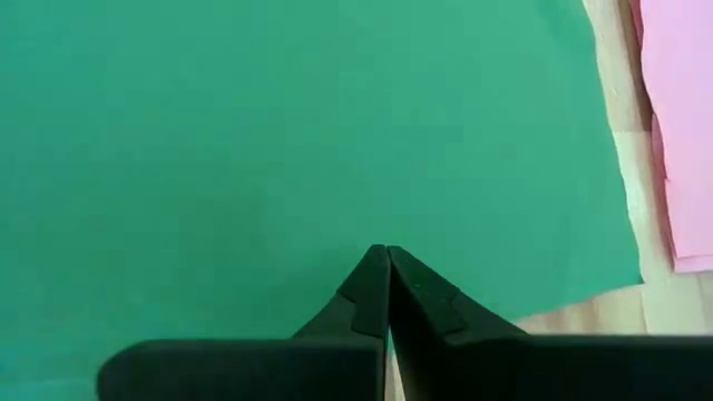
The spot at pixel column 372, row 312 and the spot at pixel column 309, row 136: which one is nearer to the camera?

Comparing how far the spot at pixel column 372, row 312 and the spot at pixel column 309, row 136 are from the camera, the nearer is the spot at pixel column 372, row 312.

How far is it from the spot at pixel column 309, row 136 over to the spot at pixel column 348, row 270?

The real-world distance between the spot at pixel column 309, row 136 and the spot at pixel column 348, row 270 is approximately 50 mm.

From the camera, how far is the spot at pixel column 273, row 59?

From where the picture was taken, the spot at pixel column 273, row 59 is about 131 mm away.

Depth of the spot at pixel column 226, row 235 from the viewer?

In this image, the depth of the spot at pixel column 226, row 235 is roughly 118 mm.

Less than 190 mm between the lens and the spot at pixel column 140, row 129?

Yes.

How far from the camera would you say the spot at pixel column 241, row 246 is?

Relative to the camera, the spot at pixel column 241, row 246 sits at a depth of 119 mm.

What's the camera depth reading for the spot at pixel column 348, row 270?

The spot at pixel column 348, row 270 is at a depth of 130 mm.

